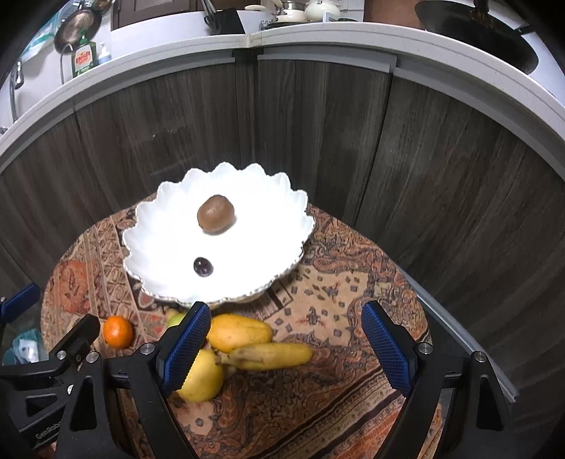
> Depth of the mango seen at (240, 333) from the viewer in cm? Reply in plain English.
The camera is 22 centimetres from the mango seen at (240, 333).
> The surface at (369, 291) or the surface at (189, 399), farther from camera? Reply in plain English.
I'd go with the surface at (369, 291).
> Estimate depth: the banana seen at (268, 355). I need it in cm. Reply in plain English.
The banana seen at (268, 355) sits about 20 centimetres away.
